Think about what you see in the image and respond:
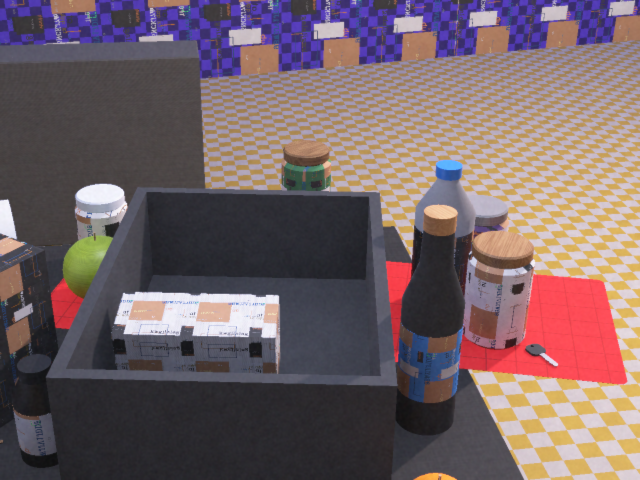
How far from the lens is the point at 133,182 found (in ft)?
8.498

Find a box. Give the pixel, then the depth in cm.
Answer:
[197,333], 90.1 cm

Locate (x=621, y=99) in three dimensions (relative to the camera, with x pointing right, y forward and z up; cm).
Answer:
(127.0, 388.5, 59.2)

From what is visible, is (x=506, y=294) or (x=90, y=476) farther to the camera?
(x=506, y=294)

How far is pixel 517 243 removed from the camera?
1.021 meters

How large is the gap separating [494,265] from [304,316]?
0.787ft

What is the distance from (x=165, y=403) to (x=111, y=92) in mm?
1801

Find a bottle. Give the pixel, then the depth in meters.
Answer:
[34, 412], 0.833 meters

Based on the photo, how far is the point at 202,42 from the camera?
3.991 m

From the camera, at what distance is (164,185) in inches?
102.71

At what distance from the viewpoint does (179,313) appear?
0.924 metres

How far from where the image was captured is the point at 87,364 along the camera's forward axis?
871mm

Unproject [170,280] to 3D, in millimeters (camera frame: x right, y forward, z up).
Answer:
(-190, 1172, -51)

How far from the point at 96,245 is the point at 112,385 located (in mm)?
343

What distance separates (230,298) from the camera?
944 millimetres

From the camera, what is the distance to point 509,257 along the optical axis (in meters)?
0.992

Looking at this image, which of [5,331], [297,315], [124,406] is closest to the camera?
[124,406]

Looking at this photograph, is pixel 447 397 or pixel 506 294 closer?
pixel 447 397

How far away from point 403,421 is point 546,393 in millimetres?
1218
